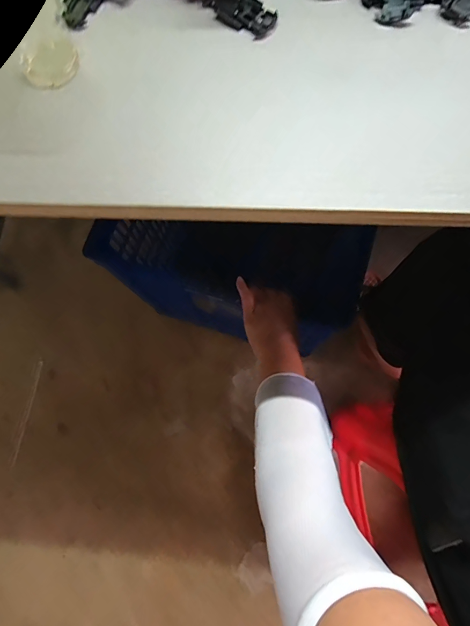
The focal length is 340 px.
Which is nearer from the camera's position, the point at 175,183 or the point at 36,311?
the point at 175,183

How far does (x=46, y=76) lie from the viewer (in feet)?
0.863

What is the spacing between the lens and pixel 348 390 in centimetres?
87.5

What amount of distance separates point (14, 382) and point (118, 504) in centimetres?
43.6

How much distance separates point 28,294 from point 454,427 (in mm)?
1057

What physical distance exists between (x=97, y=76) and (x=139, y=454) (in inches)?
32.94

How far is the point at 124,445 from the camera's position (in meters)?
0.885

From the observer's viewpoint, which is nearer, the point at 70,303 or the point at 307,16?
the point at 307,16

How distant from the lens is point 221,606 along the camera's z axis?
80.8 centimetres

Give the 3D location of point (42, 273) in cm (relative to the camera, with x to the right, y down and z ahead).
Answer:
(-55.2, -11.3, 97.8)

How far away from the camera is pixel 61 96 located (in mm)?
262

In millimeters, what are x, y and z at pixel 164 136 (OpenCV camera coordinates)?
(-52, -132, 254)

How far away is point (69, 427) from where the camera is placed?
91.4cm

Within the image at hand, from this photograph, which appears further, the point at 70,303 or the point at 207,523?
the point at 70,303

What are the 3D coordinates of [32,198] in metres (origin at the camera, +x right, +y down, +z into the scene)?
(-0.143, -0.081, 0.241)

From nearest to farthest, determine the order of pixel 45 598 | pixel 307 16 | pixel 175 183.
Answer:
pixel 175 183
pixel 307 16
pixel 45 598

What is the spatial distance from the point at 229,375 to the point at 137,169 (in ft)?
2.368

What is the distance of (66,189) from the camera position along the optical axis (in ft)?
0.790

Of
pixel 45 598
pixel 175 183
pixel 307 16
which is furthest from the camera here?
pixel 45 598

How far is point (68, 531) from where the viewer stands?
84.8 centimetres

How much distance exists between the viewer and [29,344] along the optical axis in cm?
97.1

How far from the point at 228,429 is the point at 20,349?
62.8cm

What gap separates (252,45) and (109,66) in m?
0.113
